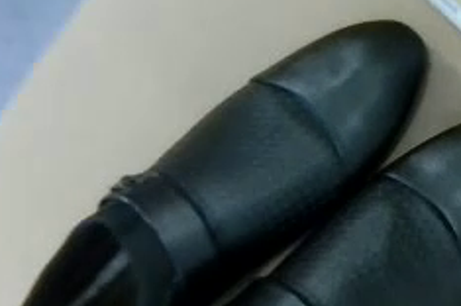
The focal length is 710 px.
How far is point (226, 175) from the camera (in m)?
0.343
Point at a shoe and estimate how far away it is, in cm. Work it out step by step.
Pixel: (295, 142)
Edge pixels: (172, 147), (263, 261)
Size in pixels = sqrt((263 - 172)**2 + (261 - 147)**2) = 146 px
True size ~ 7.4 cm
Depth = focal length * true size / size in pixels = 710 * 7.4 / 146 = 36.0 cm
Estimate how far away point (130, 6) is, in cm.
44.9
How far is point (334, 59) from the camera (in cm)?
35.7
